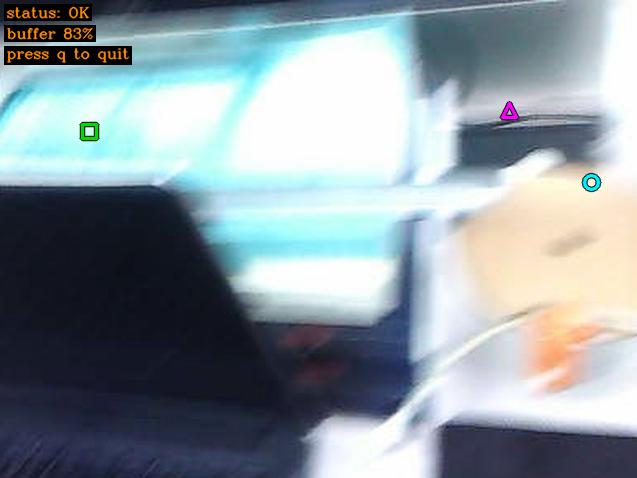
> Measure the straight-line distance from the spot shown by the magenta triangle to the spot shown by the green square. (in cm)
About 28.6 centimeters
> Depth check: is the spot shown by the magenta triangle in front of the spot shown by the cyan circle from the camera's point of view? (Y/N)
N
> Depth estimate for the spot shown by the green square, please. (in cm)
About 43.9 centimeters
